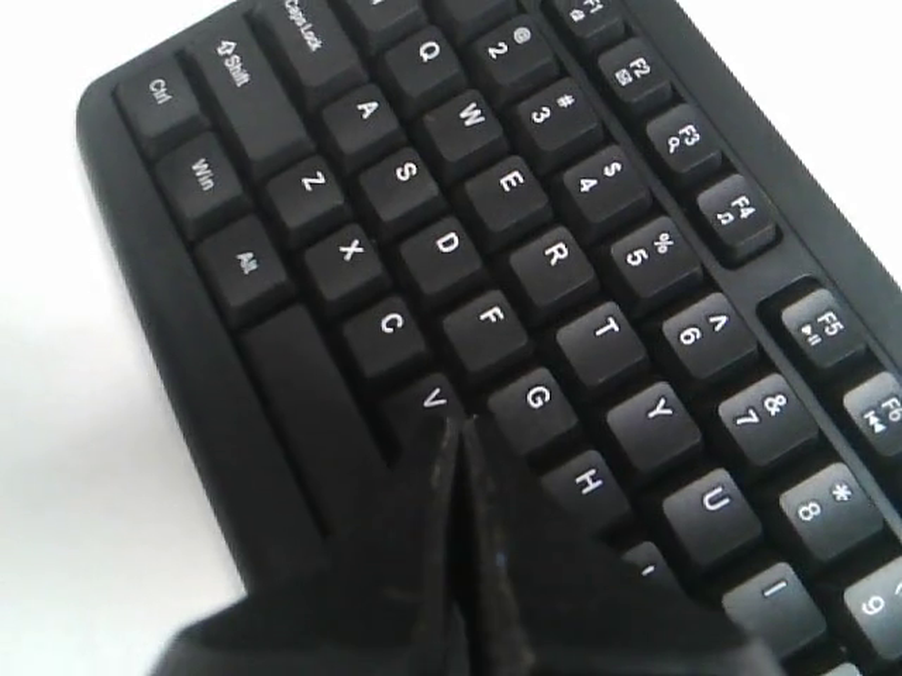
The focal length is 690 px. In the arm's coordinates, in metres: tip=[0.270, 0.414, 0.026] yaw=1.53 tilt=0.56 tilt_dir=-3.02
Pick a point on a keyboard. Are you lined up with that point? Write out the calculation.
Keyboard: pixel (389, 214)
Where the gripper would land: (464, 499)
Gap right in the picture ≈ -0.017 m
Gap up in the picture ≈ 0.059 m
Picture right, in the arm's axes = (cos(yaw), sin(yaw)) = (cos(1.53), sin(1.53)) = (0.041, 0.999)
Picture up, in the arm's axes = (-sin(yaw), cos(yaw)) = (-0.999, 0.041)
Move = gap right × picture right + gap up × picture up = -0.017 × (0.041, 0.999) + 0.059 × (-0.999, 0.041) = (-0.060, -0.015) m
Goal = tip + move = (0.270, 0.414) + (-0.060, -0.015) = (0.210, 0.399) m
Distance to move = √((-0.060)² + (-0.015)²) = 0.062 m
Lined up (within 0.02 m)? 0.062 ≥ 0.02, so no
